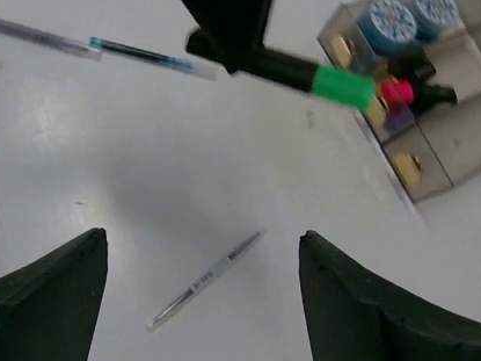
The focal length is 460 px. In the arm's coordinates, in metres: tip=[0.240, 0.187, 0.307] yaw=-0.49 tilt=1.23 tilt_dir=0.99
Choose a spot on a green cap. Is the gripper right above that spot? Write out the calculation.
Green cap: pixel (349, 88)
Where the gripper would land: (139, 307)
Gap right in the image ≈ 0.087 m
Gap up in the image ≈ 0.095 m
Image right, in the arm's axes = (cos(yaw), sin(yaw)) = (cos(-0.49), sin(-0.49)) = (0.882, -0.471)
Image up, in the arm's axes = (-sin(yaw), cos(yaw)) = (0.471, 0.882)
Move = gap right × image right + gap up × image up = 0.087 × (0.882, -0.471) + 0.095 × (0.471, 0.882) = (0.121, 0.043) m
New position = tip + move = (0.240, 0.187) + (0.121, 0.043) = (0.361, 0.230) m
Distance to move = √(0.121² + 0.043²) = 0.128 m
Lined up (within 0.02 m)? 0.128 ≥ 0.02, so no
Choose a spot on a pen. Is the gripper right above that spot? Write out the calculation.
Pen: pixel (217, 271)
Where the gripper would land: (139, 307)
Gap right in the image ≈ 0.072 m
Gap up in the image ≈ 0.036 m
Image right, in the arm's axes = (cos(yaw), sin(yaw)) = (cos(-0.49), sin(-0.49)) = (0.882, -0.471)
Image up, in the arm's axes = (-sin(yaw), cos(yaw)) = (0.471, 0.882)
Move = gap right × image right + gap up × image up = 0.072 × (0.882, -0.471) + 0.036 × (0.471, 0.882) = (0.080, -0.002) m
New position = tip + move = (0.240, 0.187) + (0.080, -0.002) = (0.320, 0.185) m
Distance to move = √(0.080² + (-0.002)²) = 0.080 m
Lined up (within 0.02 m)? 0.080 ≥ 0.02, so no
